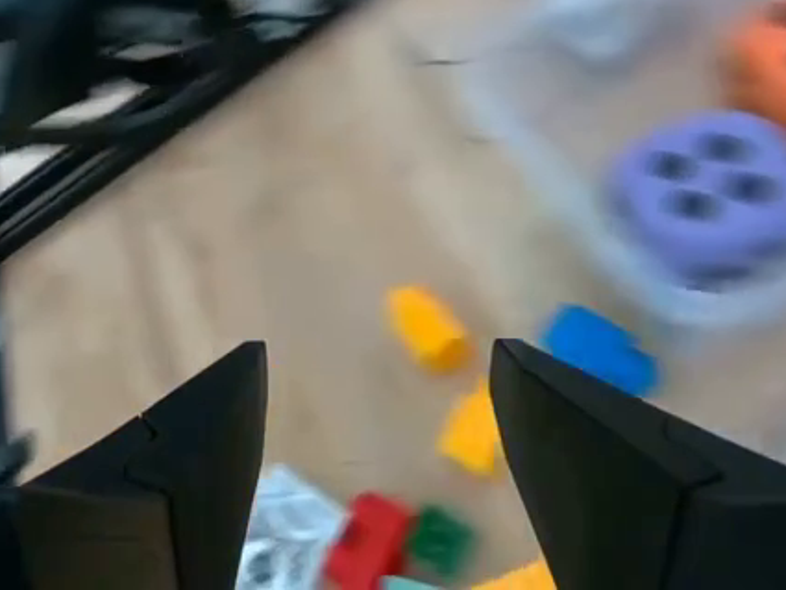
Operator: Counting the blue plastic brick near [589, 343] and the green brick near [441, 540], how many lie further left in the image than the green brick near [441, 540]: none or one?
A) one B) none
Robot: B) none
Operator: If the blue plastic brick near [589, 343] is towed to the right on screen, is it being pulled toward the green brick near [441, 540]?
A) yes B) no
Robot: B) no
